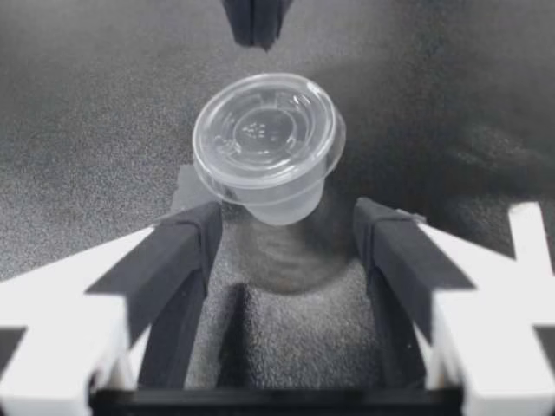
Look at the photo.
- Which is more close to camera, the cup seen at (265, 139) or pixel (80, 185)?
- The cup seen at (265, 139)
